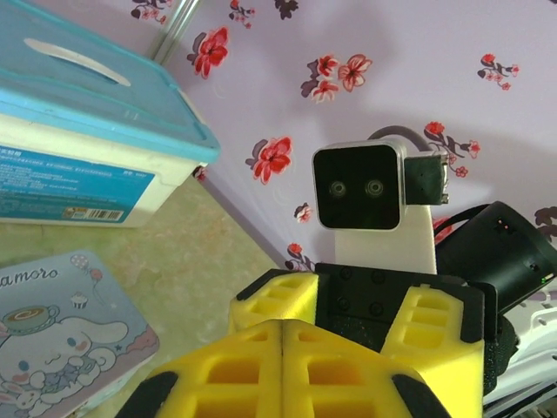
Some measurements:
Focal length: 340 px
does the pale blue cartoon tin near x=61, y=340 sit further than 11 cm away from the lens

Yes.

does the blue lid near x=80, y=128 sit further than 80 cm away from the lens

No.

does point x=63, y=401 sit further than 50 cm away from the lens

No.

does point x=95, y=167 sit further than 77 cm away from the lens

No.

